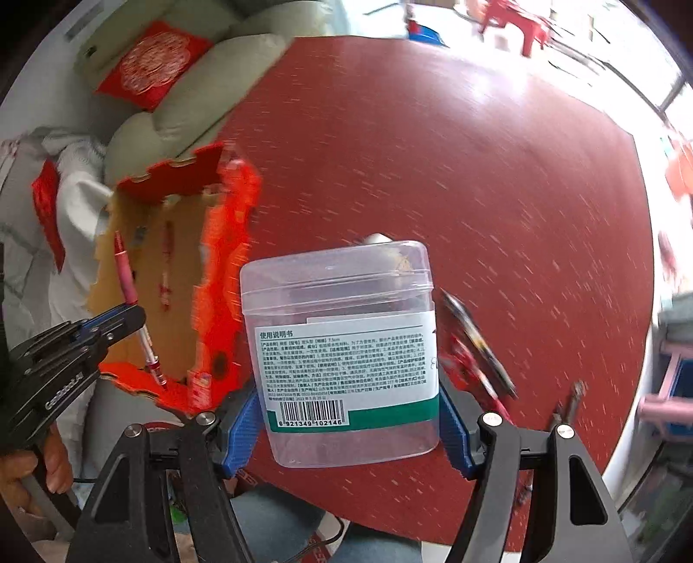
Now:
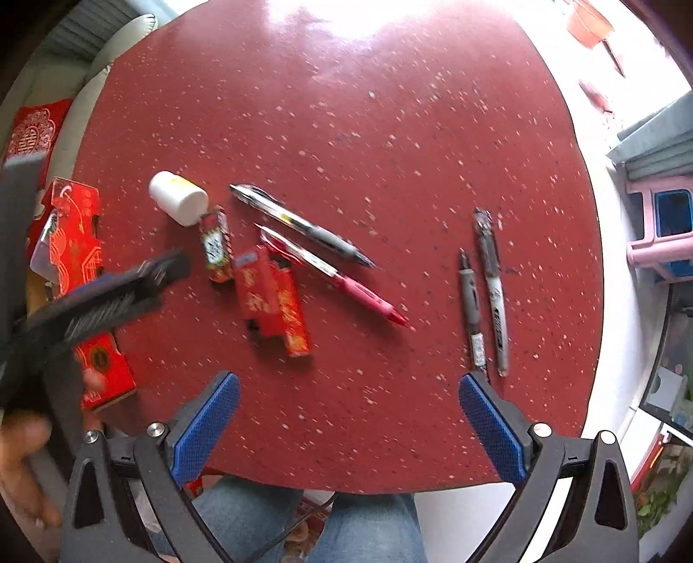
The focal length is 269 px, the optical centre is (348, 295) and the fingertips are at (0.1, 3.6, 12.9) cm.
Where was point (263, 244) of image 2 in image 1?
[455, 354]
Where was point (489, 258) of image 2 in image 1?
[571, 412]
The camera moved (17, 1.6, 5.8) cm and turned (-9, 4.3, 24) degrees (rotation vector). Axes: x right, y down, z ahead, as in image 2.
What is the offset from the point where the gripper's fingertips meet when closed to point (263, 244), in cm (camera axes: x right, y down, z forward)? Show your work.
In image 1: (455, 354)
Lens distortion: too large to triangulate
Estimated depth ≈ 21.3 cm
Right of the camera ≈ -7.0 cm
Down from the camera ≈ -4.3 cm
From the fingertips = (right, down, depth) - fingertips = (-7.0, -4.3, 21.3) - (0.1, 3.6, 12.9) = (-7.1, -7.9, 8.4) cm
Between the fingers? no
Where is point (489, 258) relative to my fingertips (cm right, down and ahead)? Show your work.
In image 1: (571, 412)
Lens distortion: too large to triangulate
Estimated depth ≈ 18.9 cm
Right of the camera ≈ 11.1 cm
Down from the camera ≈ -2.9 cm
From the fingertips = (right, down, depth) - fingertips = (11.1, -2.9, 18.9) - (0.1, 3.6, 12.9) = (11.0, -6.5, 6.0) cm
Between the fingers? no
